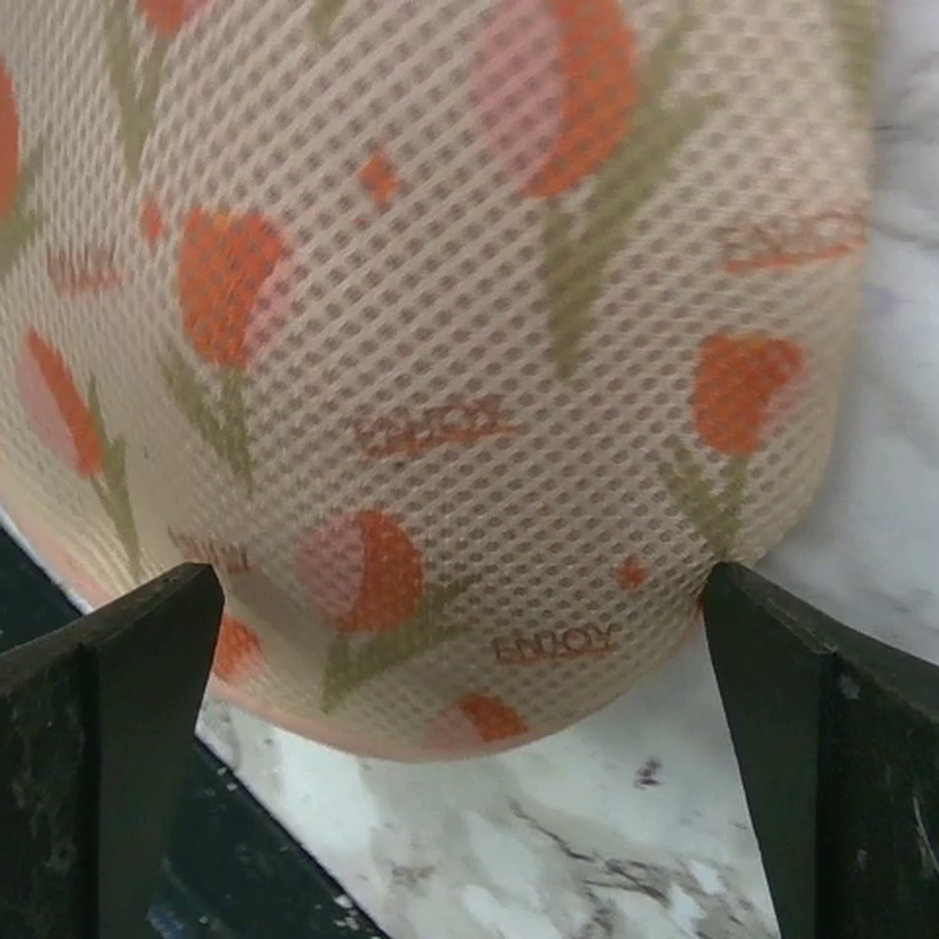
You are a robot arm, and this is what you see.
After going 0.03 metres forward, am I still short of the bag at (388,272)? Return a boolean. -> false
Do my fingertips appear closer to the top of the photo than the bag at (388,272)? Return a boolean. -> false
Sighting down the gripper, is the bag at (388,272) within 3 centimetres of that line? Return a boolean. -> false
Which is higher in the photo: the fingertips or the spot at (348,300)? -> the spot at (348,300)
